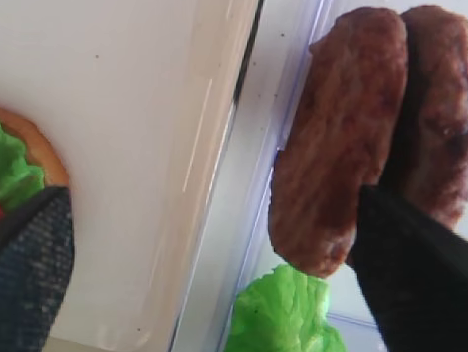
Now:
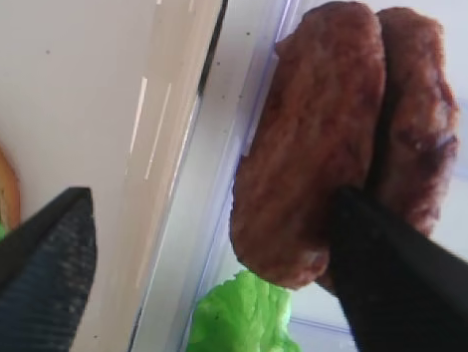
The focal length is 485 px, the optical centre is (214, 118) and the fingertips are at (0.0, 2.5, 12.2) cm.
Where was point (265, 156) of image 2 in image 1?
[299, 153]
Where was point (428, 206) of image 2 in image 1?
[458, 189]
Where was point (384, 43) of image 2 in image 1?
[409, 45]
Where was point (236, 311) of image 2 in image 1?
[275, 305]
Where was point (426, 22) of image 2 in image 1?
[453, 18]
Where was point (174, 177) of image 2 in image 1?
[214, 172]
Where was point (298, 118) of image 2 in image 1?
[326, 117]
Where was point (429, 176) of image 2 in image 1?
[457, 159]
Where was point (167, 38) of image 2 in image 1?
[206, 41]
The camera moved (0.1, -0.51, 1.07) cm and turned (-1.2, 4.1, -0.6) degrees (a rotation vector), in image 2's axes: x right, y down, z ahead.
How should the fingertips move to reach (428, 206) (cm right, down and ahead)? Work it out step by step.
Match in image 1: (458, 189)
Lens distortion: small
With the camera's turn undone = (458, 189) rotated by (1.2, -4.1, 0.6) degrees = (415, 179)
Disparity in y = 179 - 206 = -27 px
Pixels from centre = 179 - 118 = 61 px
Depth = (focal length * move down - pixels from centre * move ahead) / disparity = (485 * (-0.51) - 61 * 1.07) / (-27) = (-247.35 - 65.27) / (-27) = -312.62 / (-27) = 11.6 cm
Right of the camera = (x - centre x) * depth / focal length = (428 - 214) * 11.6 / 485 = 5.1 cm
Down from the camera = (y - centre y) * depth / focal length = (206 - 118) * 11.6 / 485 = 2.1 cm
From the fingertips = (right, down, depth) - fingertips = (5.1, 2.1, 11.6) - (0.0, 2.5, 12.2) = (5.1, -0.4, -0.6) cm
Between the fingers? no
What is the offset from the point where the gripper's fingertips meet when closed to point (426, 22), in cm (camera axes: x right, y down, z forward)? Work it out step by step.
Match in image 1: (453, 18)
Lens distortion: small
With the camera's turn undone = (453, 18) rotated by (1.2, -4.1, 0.6) degrees = (413, 13)
Disparity in x = 413 - 426 = -13 px
Pixels from centre = 413 - 214 = 199 px
Depth = (focal length * move right - pixels from centre * move ahead) / disparity = (485 * 0.1 - 199 * 1.07) / (-13) = (48.5 - 212.93) / (-13) = -164.43 / (-13) = 12.6 cm
Right of the camera = (x - centre x) * depth / focal length = (426 - 214) * 12.6 / 485 = 5.5 cm
Down from the camera = (y - centre y) * depth / focal length = (22 - 118) * 12.6 / 485 = -2.5 cm
From the fingertips = (right, down, depth) - fingertips = (5.5, -2.5, 12.6) - (0.0, 2.5, 12.2) = (5.5, -5.0, 0.4) cm
Between the fingers? no
